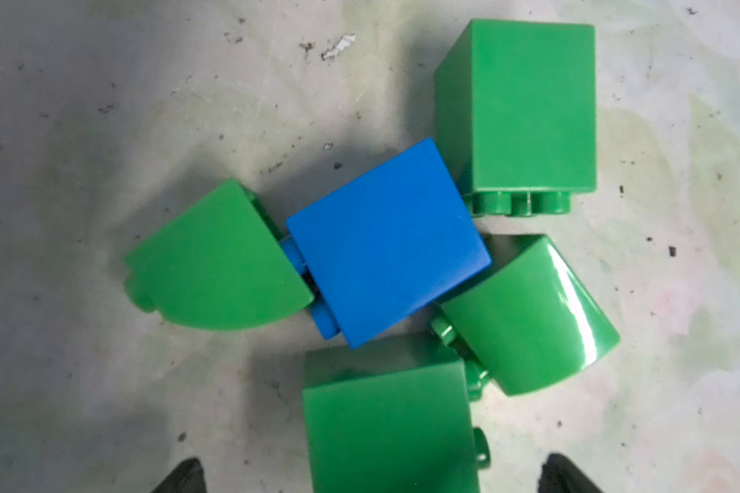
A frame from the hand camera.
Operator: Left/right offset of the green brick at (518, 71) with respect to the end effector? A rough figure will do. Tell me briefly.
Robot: About 35 mm right, I think.
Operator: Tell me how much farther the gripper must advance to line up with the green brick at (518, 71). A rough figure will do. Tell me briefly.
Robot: Looks like 41 mm.
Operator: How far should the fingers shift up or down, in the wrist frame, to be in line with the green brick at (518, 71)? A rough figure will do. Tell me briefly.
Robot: Target offset 74 mm up.
